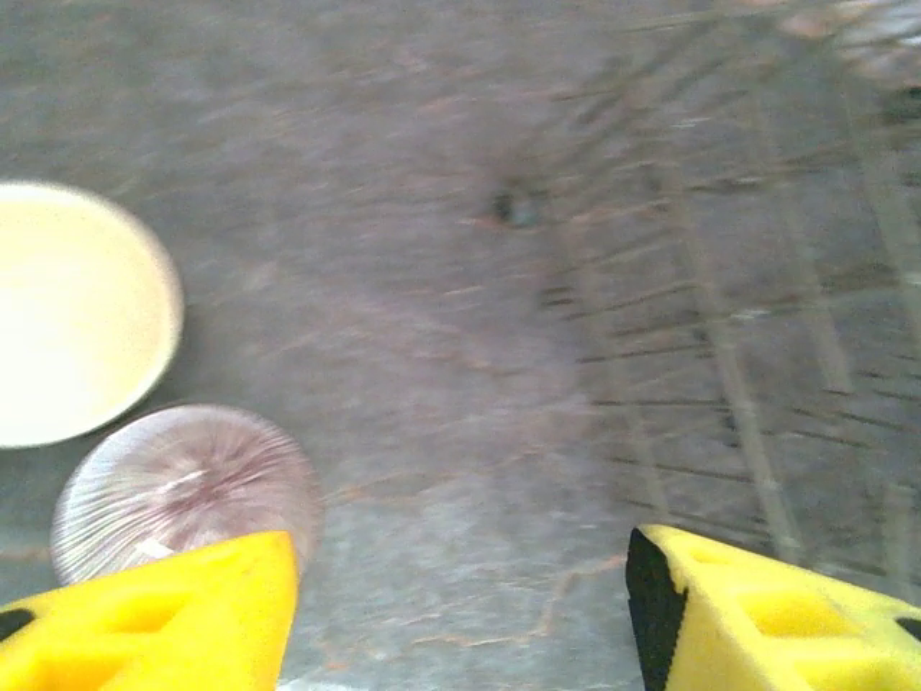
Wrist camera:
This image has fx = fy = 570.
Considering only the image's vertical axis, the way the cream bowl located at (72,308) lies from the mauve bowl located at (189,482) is up.
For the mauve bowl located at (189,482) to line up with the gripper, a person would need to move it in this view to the right.
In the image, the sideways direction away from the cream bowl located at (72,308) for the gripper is right.
